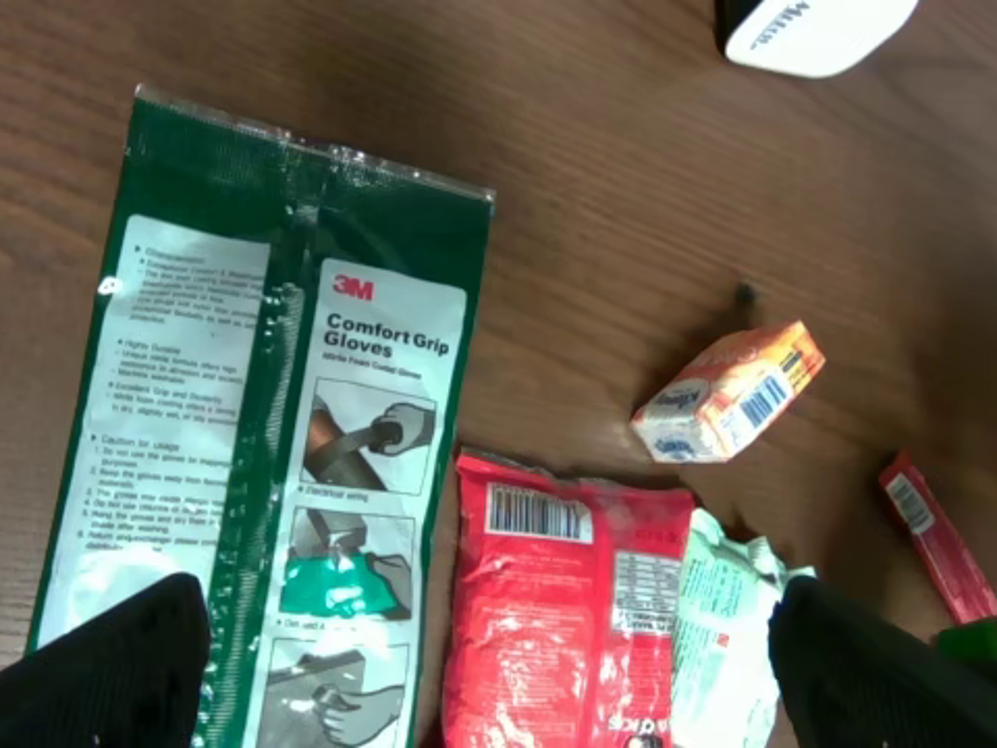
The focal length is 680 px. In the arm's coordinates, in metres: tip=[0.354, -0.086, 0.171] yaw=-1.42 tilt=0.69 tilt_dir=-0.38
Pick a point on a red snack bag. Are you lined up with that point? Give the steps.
Red snack bag: at (566, 599)
Spot straight below the gripper: (305, 520)
Error right in the picture ~ 0.096 m
Error up in the picture ~ -0.031 m
Picture right, in the arm's axes = (cos(yaw), sin(yaw)) = (cos(-1.42), sin(-1.42)) = (0.150, -0.989)
Picture up, in the arm's axes = (-sin(yaw), cos(yaw)) = (0.989, 0.150)
Move = error right * picture right + error up * picture up = 0.096 * (0.150, -0.989) + (-0.031) * (0.989, 0.150) = (-0.016, -0.100) m
Goal = tip + move = (0.354, -0.086) + (-0.016, -0.100) = (0.338, -0.186) m
Distance to move = sqrt((-0.016)**2 + (-0.100)**2) = 0.101 m
Lined up (within 0.02 m)? 0.101 >= 0.02, so no
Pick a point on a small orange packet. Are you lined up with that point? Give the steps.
Small orange packet: at (740, 383)
Spot straight below the gripper: (305, 520)
Error right in the picture ~ 0.168 m
Error up in the picture ~ 0.054 m
Picture right, in the arm's axes = (cos(yaw), sin(yaw)) = (cos(-1.42), sin(-1.42)) = (0.150, -0.989)
Picture up, in the arm's axes = (-sin(yaw), cos(yaw)) = (0.989, 0.150)
Move = error right * picture right + error up * picture up = 0.168 * (0.150, -0.989) + 0.054 * (0.989, 0.150) = (0.079, -0.158) m
Goal = tip + move = (0.354, -0.086) + (0.079, -0.158) = (0.433, -0.244) m
Distance to move = sqrt(0.079**2 + (-0.158)**2) = 0.177 m
Lined up (within 0.02 m)? 0.177 >= 0.02, so no
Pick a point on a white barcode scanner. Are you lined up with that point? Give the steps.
White barcode scanner: at (796, 38)
Spot straight below the gripper: (305, 520)
Error right in the picture ~ 0.227 m
Error up in the picture ~ 0.233 m
Picture right, in the arm's axes = (cos(yaw), sin(yaw)) = (cos(-1.42), sin(-1.42)) = (0.150, -0.989)
Picture up, in the arm's axes = (-sin(yaw), cos(yaw)) = (0.989, 0.150)
Move = error right * picture right + error up * picture up = 0.227 * (0.150, -0.989) + 0.233 * (0.989, 0.150) = (0.264, -0.190) m
Goal = tip + move = (0.354, -0.086) + (0.264, -0.190) = (0.618, -0.276) m
Distance to move = sqrt(0.264**2 + (-0.190)**2) = 0.325 m
Lined up (within 0.02 m)? 0.325 >= 0.02, so no
